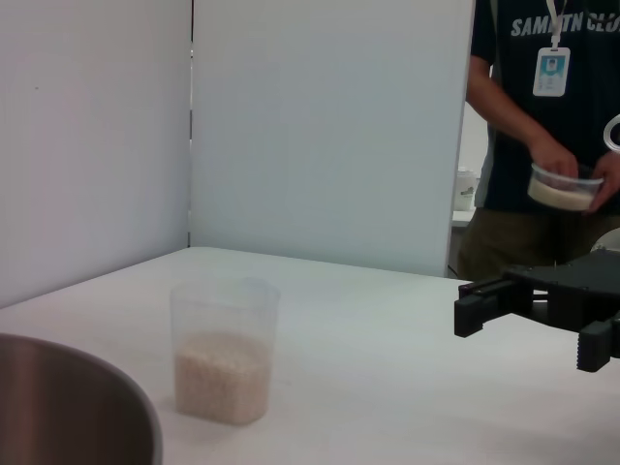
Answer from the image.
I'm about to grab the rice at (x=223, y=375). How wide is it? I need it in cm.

roughly 6.0 cm

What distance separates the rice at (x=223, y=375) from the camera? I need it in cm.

It's 36.2 cm away.

